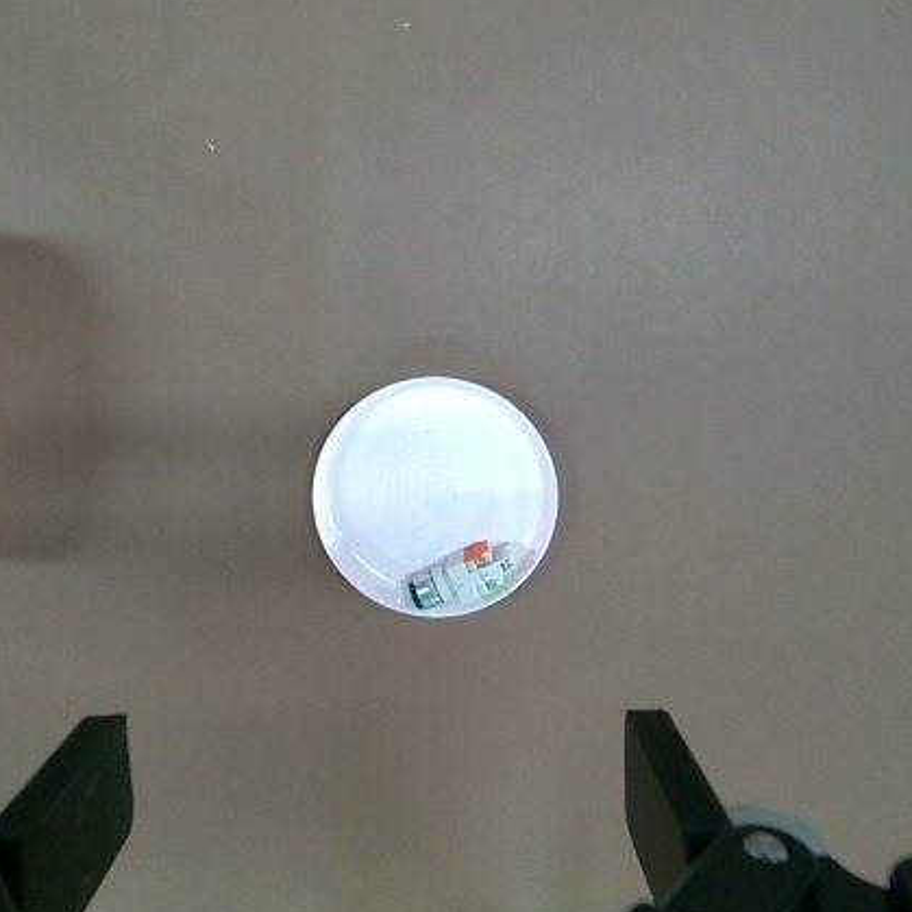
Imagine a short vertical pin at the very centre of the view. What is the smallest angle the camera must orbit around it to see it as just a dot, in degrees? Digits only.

10

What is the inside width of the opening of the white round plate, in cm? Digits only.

16.8

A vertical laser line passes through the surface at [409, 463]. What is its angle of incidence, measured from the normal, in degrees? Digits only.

1

